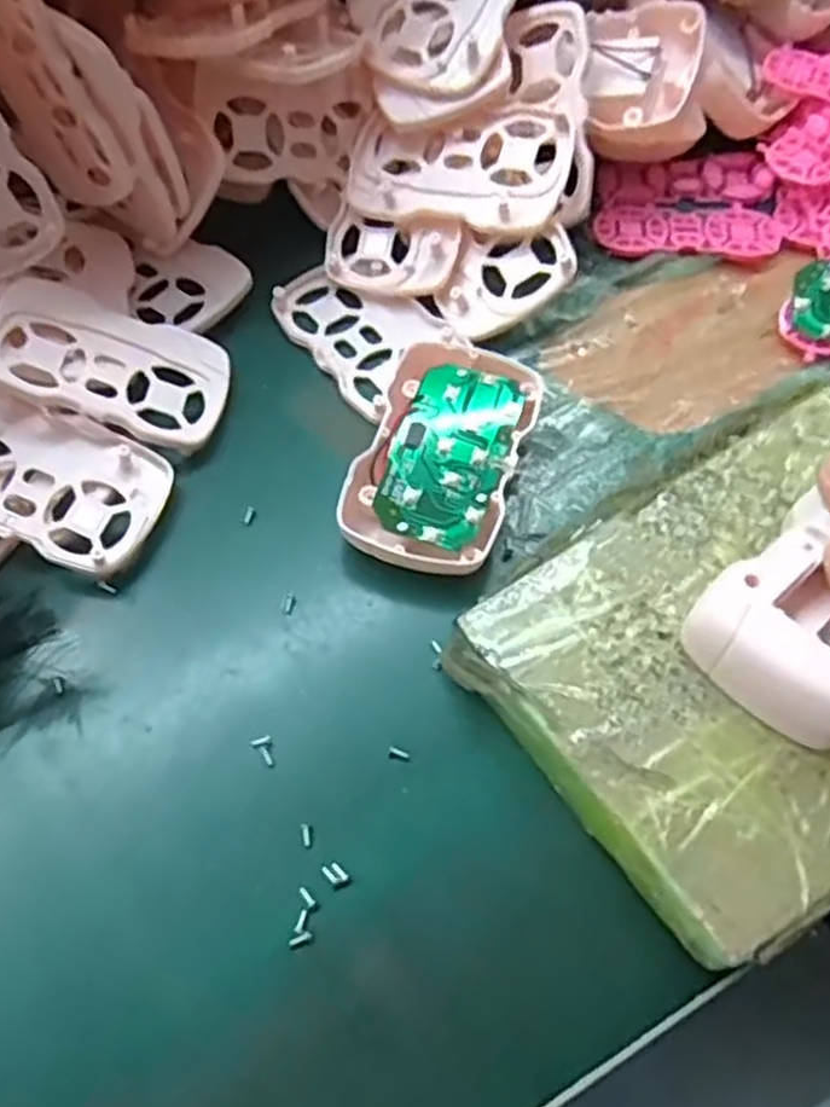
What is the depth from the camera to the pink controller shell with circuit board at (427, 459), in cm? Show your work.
Opposite edges: (474, 347), (402, 568)
True span parallel to the image plane ≈ 8.5 cm
Span in pixels = sqrt((474 - 402)^2 + (568 - 347)^2) = 232 px
Focal length ≈ 830 px
Depth = focal length * true span / span in pixels = 830 * 8.5 / 232 = 30.4 cm
